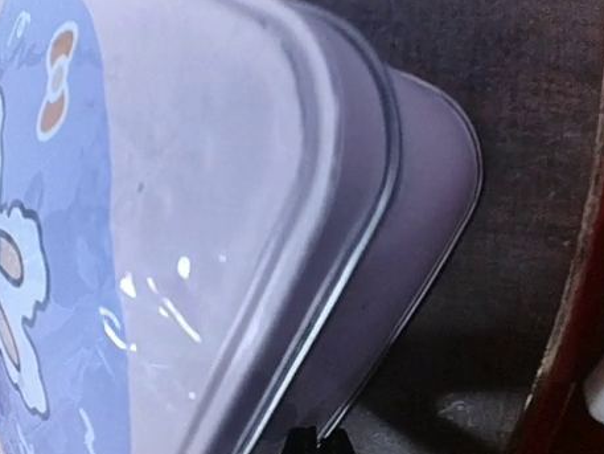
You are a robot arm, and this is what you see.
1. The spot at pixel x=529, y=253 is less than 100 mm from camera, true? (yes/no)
Yes
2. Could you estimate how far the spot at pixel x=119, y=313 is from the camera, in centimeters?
6.4 cm
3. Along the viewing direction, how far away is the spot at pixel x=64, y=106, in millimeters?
71 mm
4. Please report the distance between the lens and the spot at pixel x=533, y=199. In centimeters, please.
8.3 cm
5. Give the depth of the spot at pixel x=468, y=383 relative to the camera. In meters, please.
0.092 m
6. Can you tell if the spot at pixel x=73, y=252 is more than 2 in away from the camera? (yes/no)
Yes
